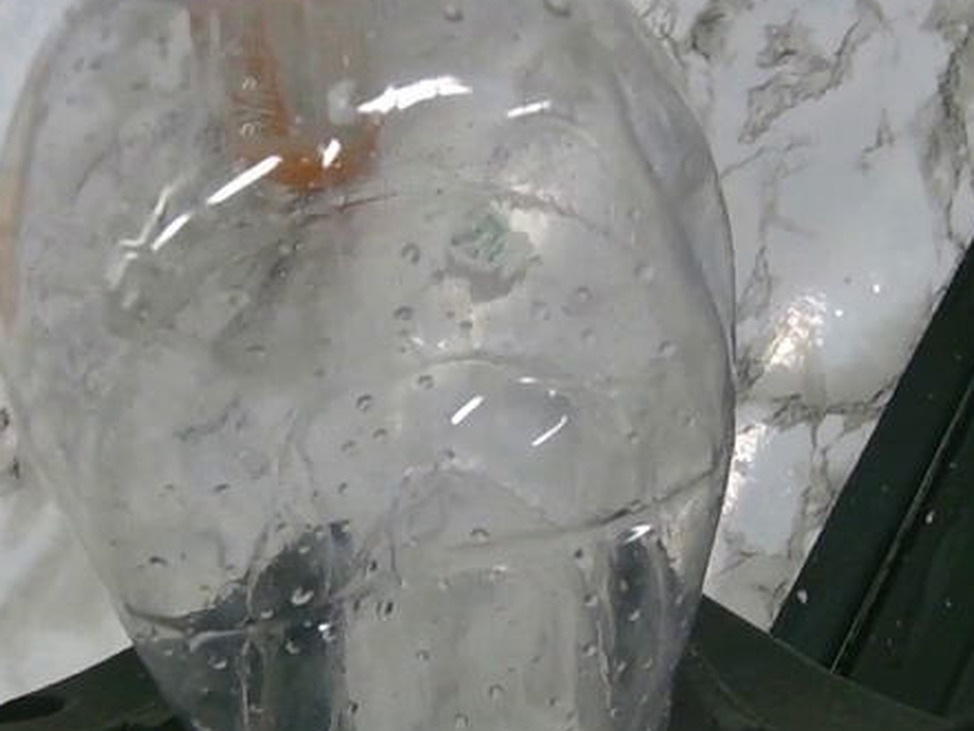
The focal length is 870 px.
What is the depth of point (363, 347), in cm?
34.7
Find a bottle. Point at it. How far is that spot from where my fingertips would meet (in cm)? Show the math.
Where the fingertips would meet: at (476, 546), depth ≈ 14.9 cm
Bottle: at (363, 261), depth ≈ 35.4 cm
Ahead = object depth − fingertip depth = 35.4 − 14.9 = 20.5 cm
Right of the fingertips ≈ -5.5 cm
Down from the fingertips ≈ -9.0 cm
Total distance = √(ahead² + right² + down²) = √(20.5² + (-5.5)² + (-9.0)²) = 23.1 cm
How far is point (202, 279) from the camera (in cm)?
34.8
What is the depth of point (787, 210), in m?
0.391
